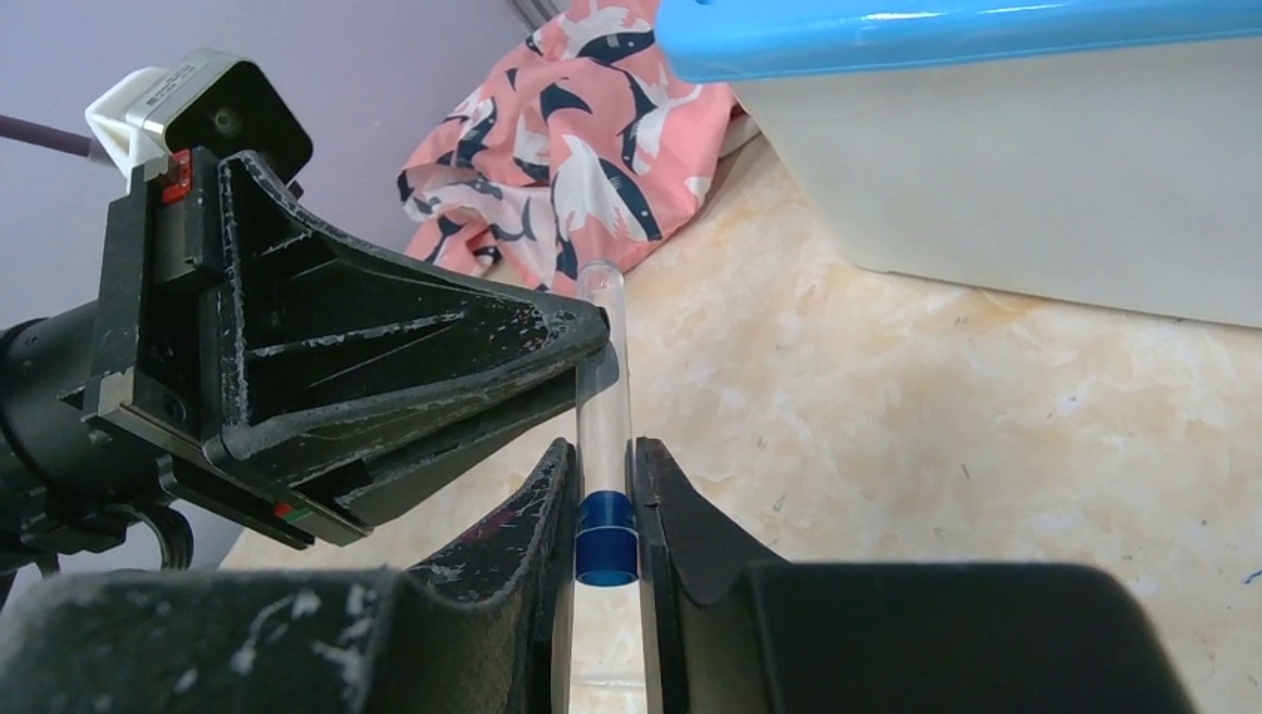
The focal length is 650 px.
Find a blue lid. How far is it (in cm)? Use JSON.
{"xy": [729, 40], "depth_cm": 24.5}
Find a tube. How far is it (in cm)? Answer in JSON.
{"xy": [606, 549], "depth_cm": 11.6}
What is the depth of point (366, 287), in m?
0.171
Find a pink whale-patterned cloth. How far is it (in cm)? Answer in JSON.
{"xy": [554, 179], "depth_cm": 50.5}
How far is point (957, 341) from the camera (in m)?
0.330
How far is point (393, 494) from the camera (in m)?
0.167
